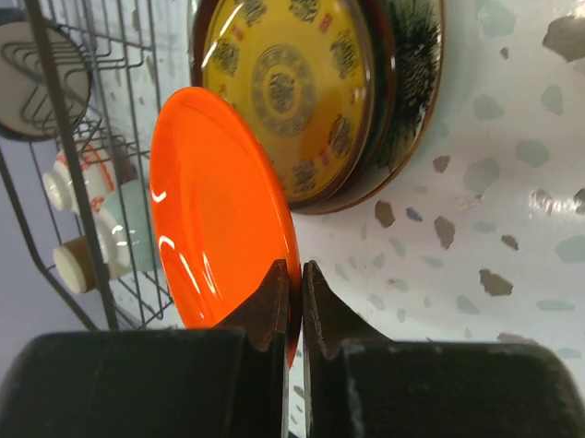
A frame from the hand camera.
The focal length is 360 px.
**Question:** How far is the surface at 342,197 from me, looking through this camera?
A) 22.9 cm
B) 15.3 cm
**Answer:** A

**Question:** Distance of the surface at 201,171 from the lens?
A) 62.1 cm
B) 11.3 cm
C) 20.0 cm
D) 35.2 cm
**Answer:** C

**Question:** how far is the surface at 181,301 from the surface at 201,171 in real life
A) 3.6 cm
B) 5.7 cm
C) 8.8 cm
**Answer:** C

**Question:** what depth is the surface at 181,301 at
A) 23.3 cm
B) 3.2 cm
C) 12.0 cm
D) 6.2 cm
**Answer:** A

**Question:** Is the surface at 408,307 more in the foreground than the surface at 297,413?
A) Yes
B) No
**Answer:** A

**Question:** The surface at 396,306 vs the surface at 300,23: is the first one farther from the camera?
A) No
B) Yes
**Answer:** B

